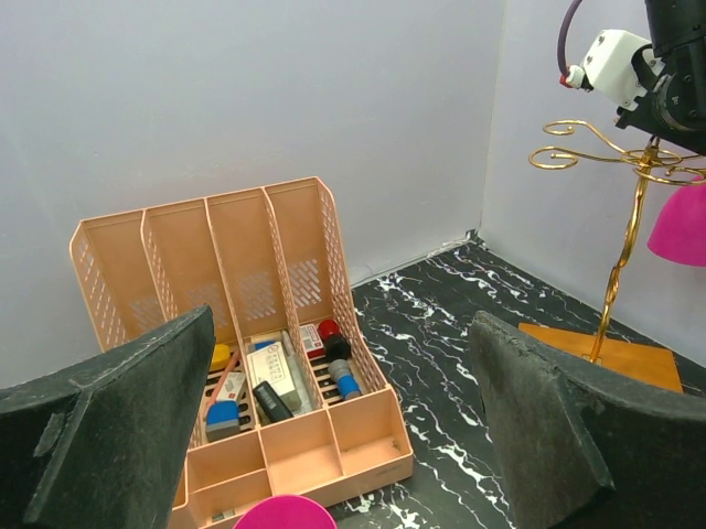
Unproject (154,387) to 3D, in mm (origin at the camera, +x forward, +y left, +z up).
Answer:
(104, 46, -29)

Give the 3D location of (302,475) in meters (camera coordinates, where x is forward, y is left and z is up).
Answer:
(0.498, 0.049, -0.241)

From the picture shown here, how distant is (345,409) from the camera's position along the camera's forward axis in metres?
0.506

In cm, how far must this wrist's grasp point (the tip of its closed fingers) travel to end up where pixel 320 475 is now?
41.3

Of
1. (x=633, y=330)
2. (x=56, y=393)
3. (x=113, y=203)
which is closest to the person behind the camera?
(x=56, y=393)

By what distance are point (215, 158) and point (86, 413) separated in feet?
2.103

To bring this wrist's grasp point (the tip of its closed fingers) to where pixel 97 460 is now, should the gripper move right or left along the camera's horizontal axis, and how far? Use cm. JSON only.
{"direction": "left", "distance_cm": 4.5}

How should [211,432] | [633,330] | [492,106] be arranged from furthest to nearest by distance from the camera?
1. [492,106]
2. [633,330]
3. [211,432]

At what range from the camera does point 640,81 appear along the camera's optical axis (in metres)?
0.424

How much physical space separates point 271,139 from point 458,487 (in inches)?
22.13

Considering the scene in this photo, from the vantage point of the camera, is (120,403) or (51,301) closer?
(120,403)

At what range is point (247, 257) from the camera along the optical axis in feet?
2.157

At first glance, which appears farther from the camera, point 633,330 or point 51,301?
point 633,330

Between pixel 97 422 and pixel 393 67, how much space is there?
78.0 centimetres

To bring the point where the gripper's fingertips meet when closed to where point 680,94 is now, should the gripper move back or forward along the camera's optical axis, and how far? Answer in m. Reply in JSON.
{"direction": "forward", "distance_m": 0.190}

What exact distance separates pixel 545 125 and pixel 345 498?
699 mm

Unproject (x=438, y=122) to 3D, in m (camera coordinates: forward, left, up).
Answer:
(0.843, -0.182, 0.282)

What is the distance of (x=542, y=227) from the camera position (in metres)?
0.858

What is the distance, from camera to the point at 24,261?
0.592 meters

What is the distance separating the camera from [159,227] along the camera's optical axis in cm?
58.9

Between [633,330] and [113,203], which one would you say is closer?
[113,203]

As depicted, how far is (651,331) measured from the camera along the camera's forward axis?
69.9cm

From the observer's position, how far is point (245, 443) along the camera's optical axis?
47.8 centimetres

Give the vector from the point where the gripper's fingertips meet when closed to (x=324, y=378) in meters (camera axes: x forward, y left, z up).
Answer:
(0.495, 0.028, -0.147)

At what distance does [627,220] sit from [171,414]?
773 mm

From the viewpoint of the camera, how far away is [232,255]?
0.646 m

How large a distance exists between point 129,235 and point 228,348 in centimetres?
23.5
